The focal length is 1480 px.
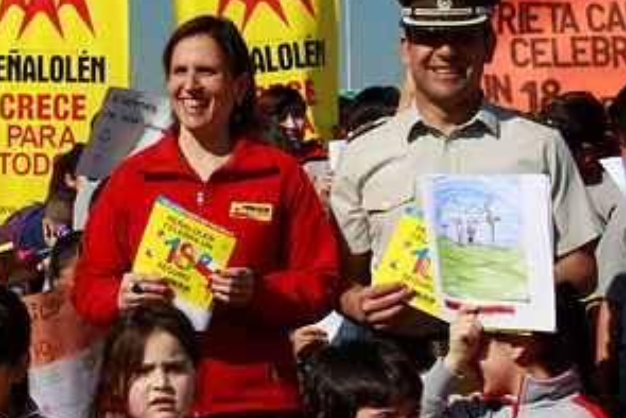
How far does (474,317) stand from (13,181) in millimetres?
5375

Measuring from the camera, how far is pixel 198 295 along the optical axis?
4238mm

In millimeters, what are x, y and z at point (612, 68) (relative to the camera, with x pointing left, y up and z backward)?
(-1531, 714, -7850)

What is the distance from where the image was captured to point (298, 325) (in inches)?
174

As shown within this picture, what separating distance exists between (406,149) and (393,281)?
55cm

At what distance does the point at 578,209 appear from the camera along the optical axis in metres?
4.57

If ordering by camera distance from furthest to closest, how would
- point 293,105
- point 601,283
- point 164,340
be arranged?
point 293,105 → point 601,283 → point 164,340

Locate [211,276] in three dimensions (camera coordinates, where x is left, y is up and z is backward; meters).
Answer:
(0.29, -0.19, -4.25)

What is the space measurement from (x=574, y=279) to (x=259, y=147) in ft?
3.40

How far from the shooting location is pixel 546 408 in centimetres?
419

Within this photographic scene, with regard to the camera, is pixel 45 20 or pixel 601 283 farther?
pixel 45 20

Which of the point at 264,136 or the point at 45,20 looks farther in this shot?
the point at 45,20

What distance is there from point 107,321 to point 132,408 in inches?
16.8

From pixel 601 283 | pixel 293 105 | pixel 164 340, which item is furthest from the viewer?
pixel 293 105

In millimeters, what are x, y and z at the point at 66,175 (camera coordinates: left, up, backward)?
(1396, 196, -8352)

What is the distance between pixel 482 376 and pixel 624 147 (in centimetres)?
202

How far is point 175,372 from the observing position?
398 centimetres

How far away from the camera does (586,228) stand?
456 cm

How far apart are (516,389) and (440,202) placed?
573mm

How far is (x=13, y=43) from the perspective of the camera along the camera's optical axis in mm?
8800

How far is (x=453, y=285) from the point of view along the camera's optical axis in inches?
164

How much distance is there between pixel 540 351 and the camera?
4242mm

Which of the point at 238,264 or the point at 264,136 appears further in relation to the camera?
the point at 264,136
